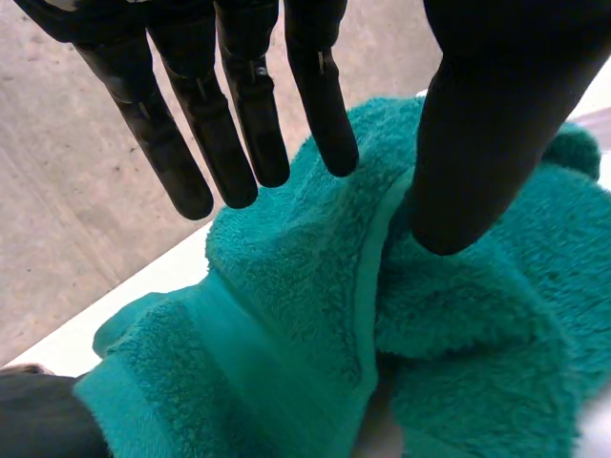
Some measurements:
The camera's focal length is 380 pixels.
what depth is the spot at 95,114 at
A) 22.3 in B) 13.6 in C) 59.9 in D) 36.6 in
A

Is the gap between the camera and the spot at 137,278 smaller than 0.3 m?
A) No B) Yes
A

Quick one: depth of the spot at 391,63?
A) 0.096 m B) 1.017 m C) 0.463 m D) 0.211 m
B

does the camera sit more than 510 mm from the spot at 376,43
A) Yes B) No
A

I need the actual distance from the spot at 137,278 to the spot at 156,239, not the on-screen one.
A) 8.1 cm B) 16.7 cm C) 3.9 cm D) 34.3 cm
A

